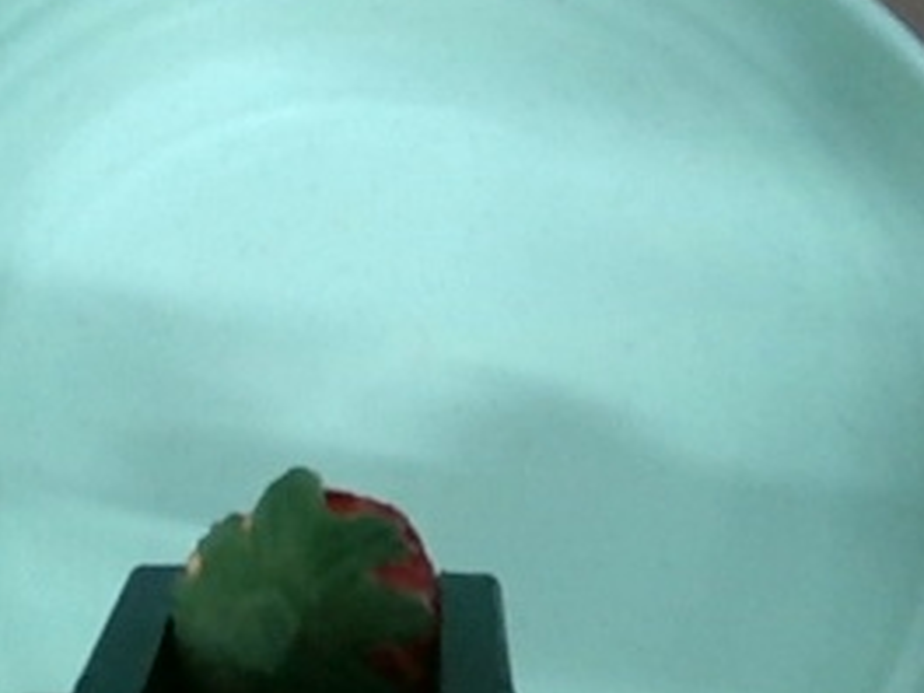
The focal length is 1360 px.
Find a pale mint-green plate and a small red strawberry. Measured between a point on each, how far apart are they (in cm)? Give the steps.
Pale mint-green plate: at (428, 155), depth ≈ 19.1 cm
Small red strawberry: at (309, 593), depth ≈ 13.3 cm
Gap in the image plane ≈ 4.6 cm
Depth gap = 19.1 - 13.3 = 5.8 cm
Straight-line distance = √(gap in the image plane² + depth gap²) = √(4.6² + 5.8²) = 7.4 cm
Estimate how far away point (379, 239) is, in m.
0.194
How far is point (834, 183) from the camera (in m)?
0.181
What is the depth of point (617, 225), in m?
0.191
